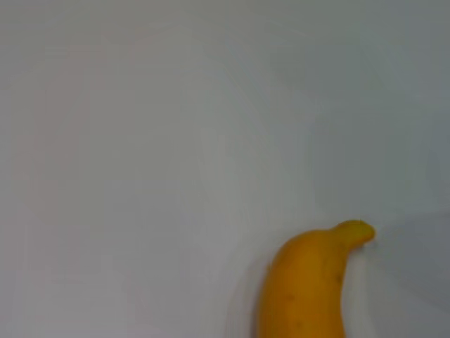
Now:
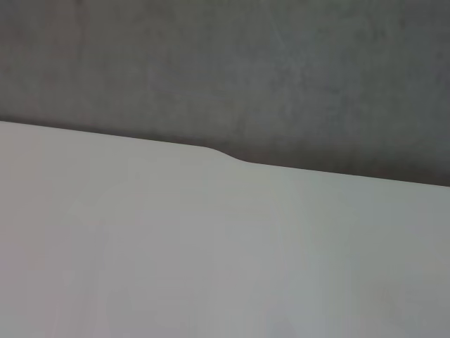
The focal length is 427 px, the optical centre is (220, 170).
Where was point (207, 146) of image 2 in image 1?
out of view
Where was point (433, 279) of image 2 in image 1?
[331, 74]
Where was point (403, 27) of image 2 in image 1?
out of view
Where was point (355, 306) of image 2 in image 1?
[233, 115]
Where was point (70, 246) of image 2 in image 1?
out of view
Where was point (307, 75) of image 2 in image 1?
out of view
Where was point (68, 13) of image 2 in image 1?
out of view
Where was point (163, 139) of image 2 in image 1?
out of view
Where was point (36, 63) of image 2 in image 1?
out of view
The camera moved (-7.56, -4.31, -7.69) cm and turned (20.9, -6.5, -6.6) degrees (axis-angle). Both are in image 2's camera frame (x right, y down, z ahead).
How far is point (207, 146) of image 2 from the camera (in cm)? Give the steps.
Same point in image 1: out of view, so can't triangulate
Estimated depth: about 56.7 cm
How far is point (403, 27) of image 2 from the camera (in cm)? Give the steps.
Same point in image 1: out of view, so can't triangulate
Estimated depth: about 48.9 cm
